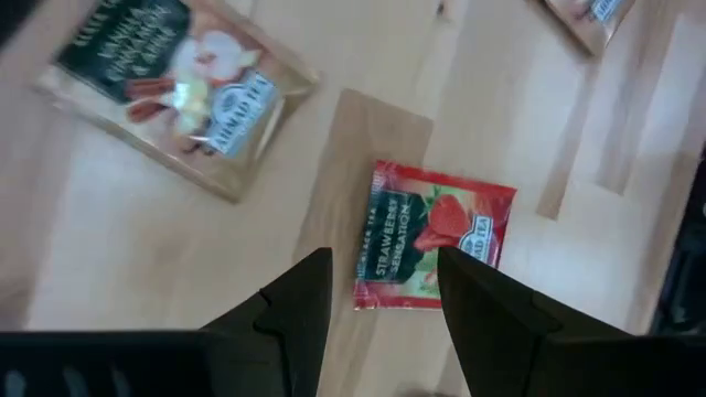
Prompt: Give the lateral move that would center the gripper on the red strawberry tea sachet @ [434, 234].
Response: Right: 0.027 m

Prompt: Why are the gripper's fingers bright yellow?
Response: They aren't yellow; the gripper's fingers are black.

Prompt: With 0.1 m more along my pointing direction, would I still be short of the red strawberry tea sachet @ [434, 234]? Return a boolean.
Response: False

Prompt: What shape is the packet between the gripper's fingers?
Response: Roughly square and flat

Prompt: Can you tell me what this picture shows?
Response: A black two-fingered gripper hovers over a light wooden surface with several Ahmad Tea sachets scattered on it.

